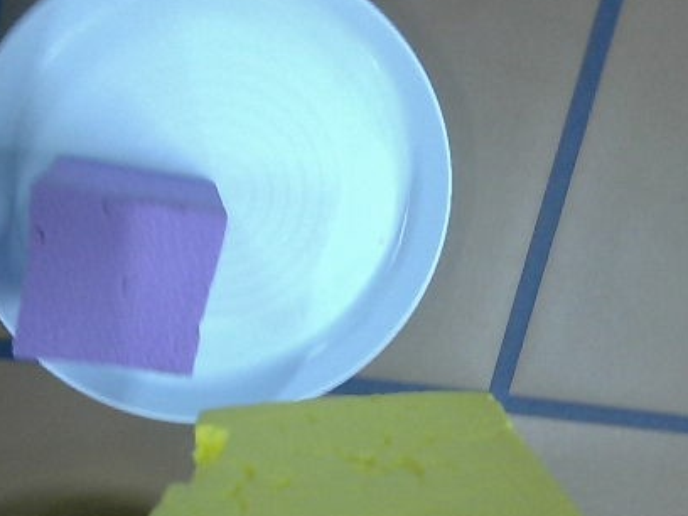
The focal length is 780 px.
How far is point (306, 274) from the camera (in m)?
0.344
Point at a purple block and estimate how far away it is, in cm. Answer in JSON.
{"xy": [125, 265], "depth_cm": 27.5}
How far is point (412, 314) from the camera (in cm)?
35.9
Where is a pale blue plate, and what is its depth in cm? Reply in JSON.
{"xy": [408, 201], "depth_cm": 33.9}
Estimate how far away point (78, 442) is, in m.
0.353
